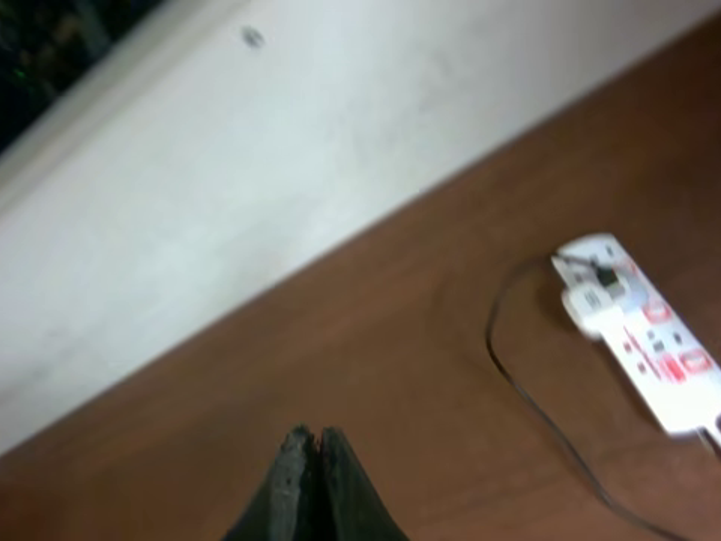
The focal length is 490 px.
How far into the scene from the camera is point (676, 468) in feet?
1.47

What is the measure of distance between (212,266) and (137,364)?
289 mm

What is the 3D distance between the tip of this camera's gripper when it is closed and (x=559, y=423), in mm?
476

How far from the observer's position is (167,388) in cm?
80.0

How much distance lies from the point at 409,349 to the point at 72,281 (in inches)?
18.77

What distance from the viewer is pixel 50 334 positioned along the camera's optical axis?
0.73 meters

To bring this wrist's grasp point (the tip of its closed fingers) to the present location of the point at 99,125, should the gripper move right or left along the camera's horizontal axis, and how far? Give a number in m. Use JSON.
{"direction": "left", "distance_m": 0.274}

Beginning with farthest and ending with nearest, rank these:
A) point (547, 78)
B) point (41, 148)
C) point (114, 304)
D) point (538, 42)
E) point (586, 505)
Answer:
point (114, 304) > point (547, 78) > point (538, 42) > point (41, 148) > point (586, 505)

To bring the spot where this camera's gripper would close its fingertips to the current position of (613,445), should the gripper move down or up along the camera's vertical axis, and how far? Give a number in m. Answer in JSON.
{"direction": "down", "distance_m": 0.130}

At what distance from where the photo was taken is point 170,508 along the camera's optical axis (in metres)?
0.69

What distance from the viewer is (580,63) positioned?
0.62m

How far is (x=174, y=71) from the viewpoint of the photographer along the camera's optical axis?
1.583 ft

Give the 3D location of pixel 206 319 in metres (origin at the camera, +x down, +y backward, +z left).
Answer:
(0.083, -0.807, 0.261)

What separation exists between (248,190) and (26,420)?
0.70 meters

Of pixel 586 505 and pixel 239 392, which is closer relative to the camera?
pixel 586 505

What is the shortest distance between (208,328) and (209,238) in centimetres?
21.4

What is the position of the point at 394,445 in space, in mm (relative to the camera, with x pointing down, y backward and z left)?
(204, -574, -38)

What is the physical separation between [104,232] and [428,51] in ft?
1.49

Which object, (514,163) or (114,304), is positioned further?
(114,304)

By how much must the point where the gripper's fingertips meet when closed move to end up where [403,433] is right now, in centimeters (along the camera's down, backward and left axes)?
(15.6, -48.1, -5.7)

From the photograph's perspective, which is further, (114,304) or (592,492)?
(114,304)

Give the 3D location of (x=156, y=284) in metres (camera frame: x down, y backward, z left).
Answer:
(0.021, -0.709, 0.306)

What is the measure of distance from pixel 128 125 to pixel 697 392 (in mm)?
607

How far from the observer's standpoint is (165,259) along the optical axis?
67.6 centimetres

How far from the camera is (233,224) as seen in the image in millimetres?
662

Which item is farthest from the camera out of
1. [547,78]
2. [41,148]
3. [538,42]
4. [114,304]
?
[114,304]

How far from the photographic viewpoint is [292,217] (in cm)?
68.4
